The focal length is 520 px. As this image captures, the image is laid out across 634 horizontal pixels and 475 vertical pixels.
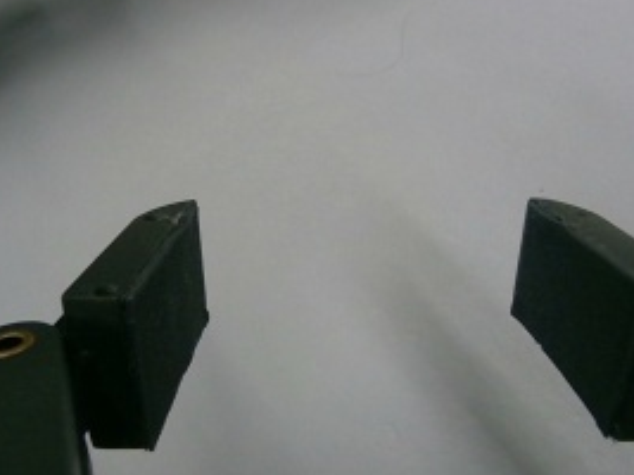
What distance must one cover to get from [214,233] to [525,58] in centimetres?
13.4

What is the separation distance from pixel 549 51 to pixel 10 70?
0.281 metres

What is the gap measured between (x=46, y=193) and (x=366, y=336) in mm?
165

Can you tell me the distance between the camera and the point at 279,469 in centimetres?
14.6

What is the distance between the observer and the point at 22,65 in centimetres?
29.4

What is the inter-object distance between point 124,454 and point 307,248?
0.089 m

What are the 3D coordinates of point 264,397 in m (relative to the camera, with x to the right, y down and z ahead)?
(-0.016, 0.049, 0.158)

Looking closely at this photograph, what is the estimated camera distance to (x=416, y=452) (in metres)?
0.138

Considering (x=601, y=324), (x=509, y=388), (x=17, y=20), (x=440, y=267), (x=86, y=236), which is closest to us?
(x=601, y=324)

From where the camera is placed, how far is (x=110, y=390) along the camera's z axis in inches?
2.91

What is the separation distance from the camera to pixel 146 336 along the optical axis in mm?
76

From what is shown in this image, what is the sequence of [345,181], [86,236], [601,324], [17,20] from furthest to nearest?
[17,20]
[86,236]
[345,181]
[601,324]

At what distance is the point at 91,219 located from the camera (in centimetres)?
21.8

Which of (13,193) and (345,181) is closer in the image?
(345,181)

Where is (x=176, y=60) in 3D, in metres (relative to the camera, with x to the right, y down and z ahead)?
(-0.068, -0.086, 0.253)

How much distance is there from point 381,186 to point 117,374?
127mm

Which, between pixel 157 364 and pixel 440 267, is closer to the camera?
pixel 157 364

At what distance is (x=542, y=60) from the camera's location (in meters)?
0.190

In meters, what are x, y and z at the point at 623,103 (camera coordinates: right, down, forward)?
(0.103, -0.045, 0.172)

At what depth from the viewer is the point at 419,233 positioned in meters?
0.170

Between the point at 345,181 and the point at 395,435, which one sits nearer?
the point at 395,435

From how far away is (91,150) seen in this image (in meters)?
0.239

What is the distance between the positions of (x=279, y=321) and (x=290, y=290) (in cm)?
1.1
